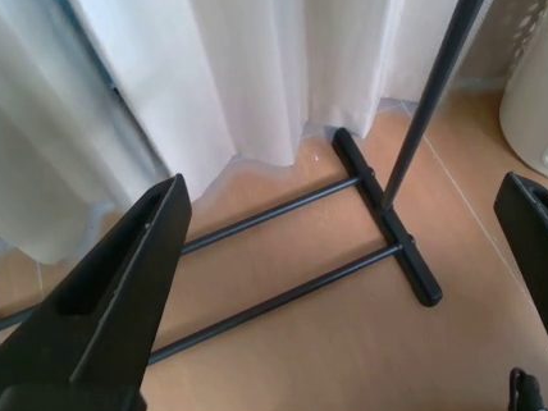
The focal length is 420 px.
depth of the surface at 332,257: 32in
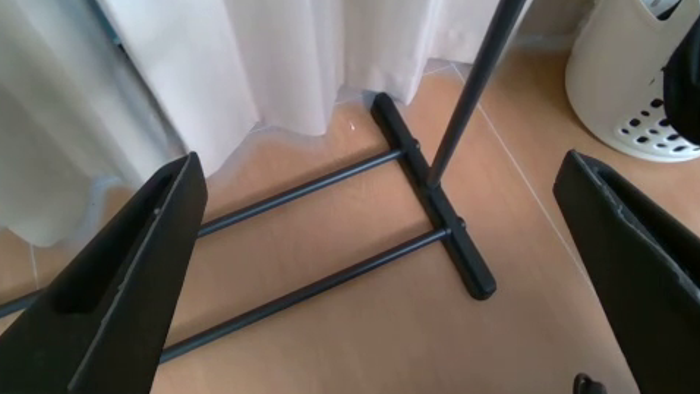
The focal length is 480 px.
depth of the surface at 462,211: 33in
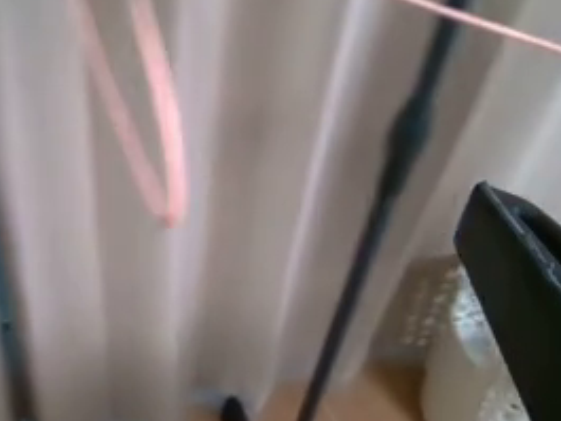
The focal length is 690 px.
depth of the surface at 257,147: 35in
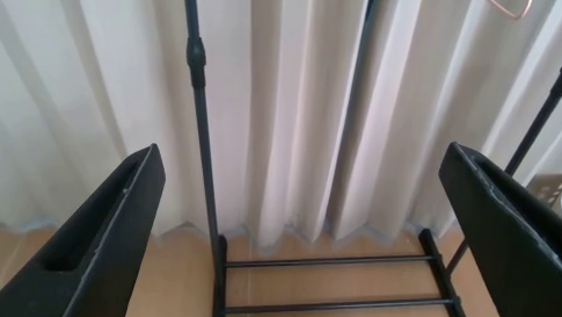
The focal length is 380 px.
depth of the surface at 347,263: 53in
